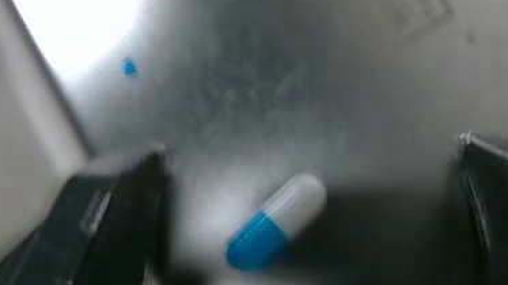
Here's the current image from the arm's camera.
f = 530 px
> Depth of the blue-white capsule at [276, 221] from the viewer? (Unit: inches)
3.9 inches
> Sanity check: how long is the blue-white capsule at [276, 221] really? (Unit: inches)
0.9 inches
